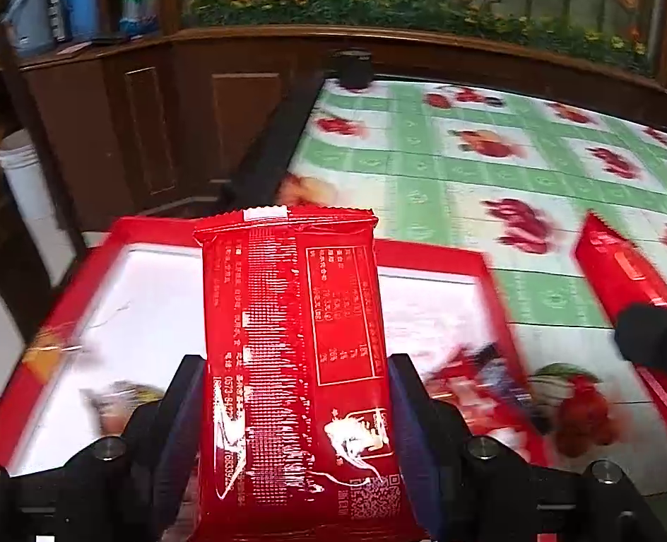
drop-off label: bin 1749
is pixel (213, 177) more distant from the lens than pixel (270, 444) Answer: Yes.
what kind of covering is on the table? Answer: green and white checked tablecloth with fruit prints
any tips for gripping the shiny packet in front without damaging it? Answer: Grip it gently by both sides and don't squeeze hard, since the wrapper could tear or the contents could get crushed.
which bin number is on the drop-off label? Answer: The drop-off label says bin 1749.
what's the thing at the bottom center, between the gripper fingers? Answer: a red sealed packet with printed text
